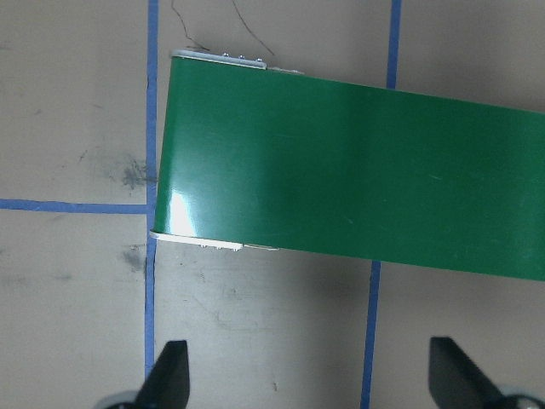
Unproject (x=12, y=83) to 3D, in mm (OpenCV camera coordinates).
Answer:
(-264, -121, 391)

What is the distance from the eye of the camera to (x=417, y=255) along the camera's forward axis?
1.145 feet

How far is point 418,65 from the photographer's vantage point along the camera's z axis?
1.323ft

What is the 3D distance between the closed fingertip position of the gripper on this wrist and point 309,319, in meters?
0.279

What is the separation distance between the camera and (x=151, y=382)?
0.382 feet

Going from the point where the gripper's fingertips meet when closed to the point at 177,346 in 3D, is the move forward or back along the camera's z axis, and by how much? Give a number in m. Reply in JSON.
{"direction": "back", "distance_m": 0.021}

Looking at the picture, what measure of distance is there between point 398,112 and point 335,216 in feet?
0.344

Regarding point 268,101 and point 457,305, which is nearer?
point 268,101

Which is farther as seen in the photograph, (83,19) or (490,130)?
(83,19)

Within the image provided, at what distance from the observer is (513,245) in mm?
354

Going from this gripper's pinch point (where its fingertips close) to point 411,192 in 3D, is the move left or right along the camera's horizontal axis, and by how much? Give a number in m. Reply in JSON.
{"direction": "right", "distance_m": 0.107}

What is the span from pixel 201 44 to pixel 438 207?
0.906 ft

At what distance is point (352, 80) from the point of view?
403 mm

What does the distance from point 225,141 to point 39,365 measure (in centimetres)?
32.4

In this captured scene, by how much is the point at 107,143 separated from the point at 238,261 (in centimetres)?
18.1

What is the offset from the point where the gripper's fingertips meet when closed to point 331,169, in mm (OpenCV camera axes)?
(36, -89, 182)

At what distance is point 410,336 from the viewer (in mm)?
437

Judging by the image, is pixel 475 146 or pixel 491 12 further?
pixel 491 12

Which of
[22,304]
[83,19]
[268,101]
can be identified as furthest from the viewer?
[22,304]

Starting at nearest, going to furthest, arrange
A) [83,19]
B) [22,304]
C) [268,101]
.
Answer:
[268,101] < [83,19] < [22,304]

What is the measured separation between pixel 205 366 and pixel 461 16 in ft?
1.497

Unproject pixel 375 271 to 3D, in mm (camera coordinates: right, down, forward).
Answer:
(108, 73, 426)

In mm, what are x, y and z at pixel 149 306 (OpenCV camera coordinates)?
(-136, 110, 422)

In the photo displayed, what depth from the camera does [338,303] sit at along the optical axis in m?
0.429

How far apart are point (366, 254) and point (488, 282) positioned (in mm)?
181

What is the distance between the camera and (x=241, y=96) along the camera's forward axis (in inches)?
13.11

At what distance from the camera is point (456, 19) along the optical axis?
0.399 metres
